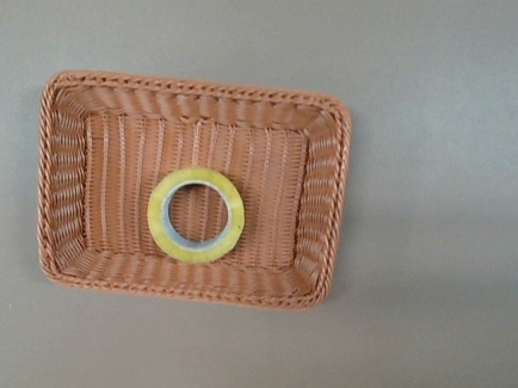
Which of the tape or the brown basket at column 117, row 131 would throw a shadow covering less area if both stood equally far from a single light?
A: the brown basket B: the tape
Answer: B
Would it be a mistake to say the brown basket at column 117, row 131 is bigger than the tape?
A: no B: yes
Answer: A
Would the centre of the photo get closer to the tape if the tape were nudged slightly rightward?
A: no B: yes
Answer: B
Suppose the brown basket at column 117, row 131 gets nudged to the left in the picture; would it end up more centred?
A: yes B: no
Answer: B
